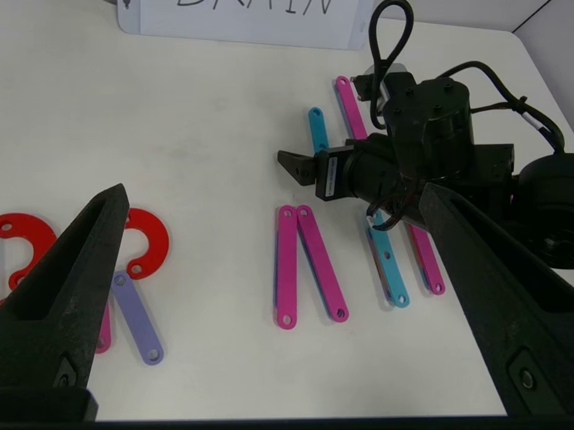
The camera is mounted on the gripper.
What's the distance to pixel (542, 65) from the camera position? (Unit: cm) 78.4cm
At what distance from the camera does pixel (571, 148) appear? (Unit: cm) 70.8cm
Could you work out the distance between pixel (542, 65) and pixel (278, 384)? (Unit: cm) 78.9cm
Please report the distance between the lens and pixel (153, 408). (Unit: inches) 12.1in
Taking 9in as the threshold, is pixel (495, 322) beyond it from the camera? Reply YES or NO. NO
